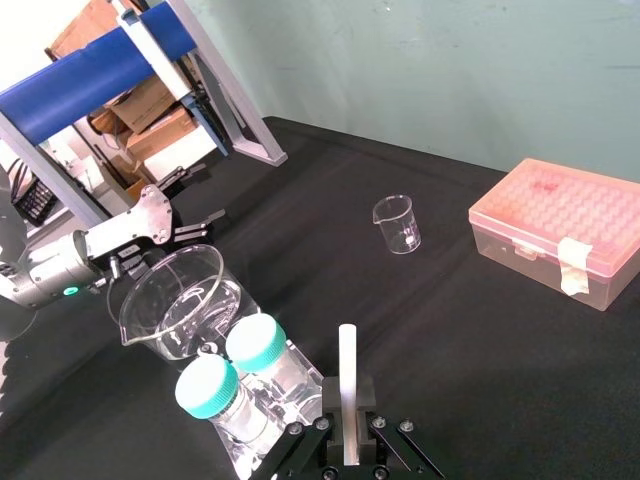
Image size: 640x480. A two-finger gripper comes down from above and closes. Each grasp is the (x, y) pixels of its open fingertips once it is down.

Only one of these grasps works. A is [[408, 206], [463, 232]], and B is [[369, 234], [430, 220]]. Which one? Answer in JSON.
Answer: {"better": "B", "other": "slips"}

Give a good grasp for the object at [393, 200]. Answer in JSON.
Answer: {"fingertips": [[369, 239], [428, 218]]}

